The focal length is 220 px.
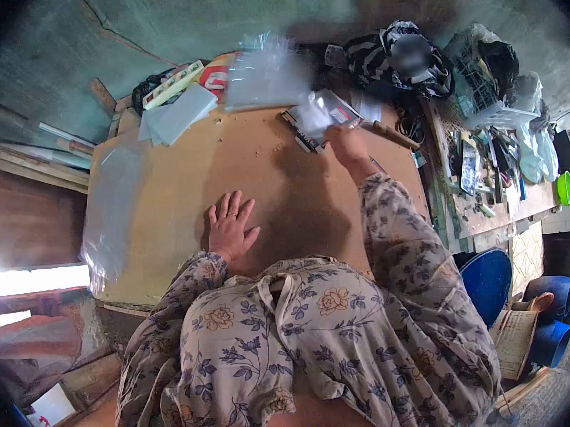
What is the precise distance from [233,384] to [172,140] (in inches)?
23.25

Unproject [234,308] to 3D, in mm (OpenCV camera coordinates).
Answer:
(-55, 103, 218)

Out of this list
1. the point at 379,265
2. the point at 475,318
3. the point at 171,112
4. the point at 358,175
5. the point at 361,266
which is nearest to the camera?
the point at 475,318

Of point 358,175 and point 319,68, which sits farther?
point 319,68

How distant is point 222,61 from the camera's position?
53.2 cm

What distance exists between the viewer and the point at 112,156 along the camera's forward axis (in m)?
0.524

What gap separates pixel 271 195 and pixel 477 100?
710mm

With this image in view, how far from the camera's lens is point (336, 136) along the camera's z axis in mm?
443

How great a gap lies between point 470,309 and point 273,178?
1.532 feet

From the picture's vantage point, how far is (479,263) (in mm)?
823

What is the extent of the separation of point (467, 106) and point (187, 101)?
895mm

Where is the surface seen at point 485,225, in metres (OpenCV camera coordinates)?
(0.627, 0.039, 0.471)

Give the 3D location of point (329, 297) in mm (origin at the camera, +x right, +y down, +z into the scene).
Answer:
(48, 92, 223)

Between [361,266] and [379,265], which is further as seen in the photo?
[361,266]

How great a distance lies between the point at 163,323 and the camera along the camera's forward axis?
0.242 m

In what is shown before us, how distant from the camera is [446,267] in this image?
0.226 meters

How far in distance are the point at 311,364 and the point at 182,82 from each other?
754 mm

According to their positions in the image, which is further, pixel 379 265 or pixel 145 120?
pixel 145 120

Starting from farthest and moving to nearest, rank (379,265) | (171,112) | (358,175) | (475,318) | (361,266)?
(171,112), (361,266), (358,175), (379,265), (475,318)

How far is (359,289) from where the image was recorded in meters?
0.234

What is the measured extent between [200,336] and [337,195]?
1.351 ft

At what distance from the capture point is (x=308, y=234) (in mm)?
499

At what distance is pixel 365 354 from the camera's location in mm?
158
